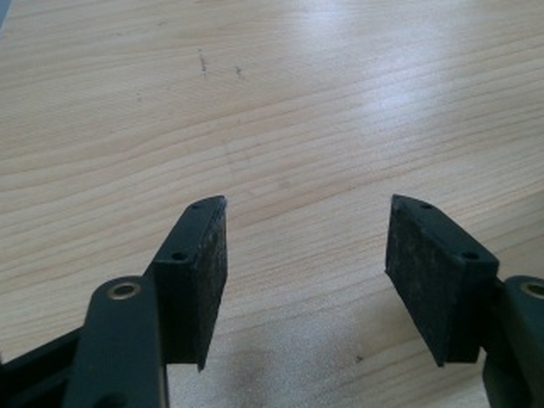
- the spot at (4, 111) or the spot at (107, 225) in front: The spot at (107, 225)
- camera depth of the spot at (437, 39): 24 cm
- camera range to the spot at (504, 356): 7 cm
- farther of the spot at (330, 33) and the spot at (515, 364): The spot at (330, 33)
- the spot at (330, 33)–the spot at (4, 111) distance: 22 cm
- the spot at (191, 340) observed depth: 8 cm
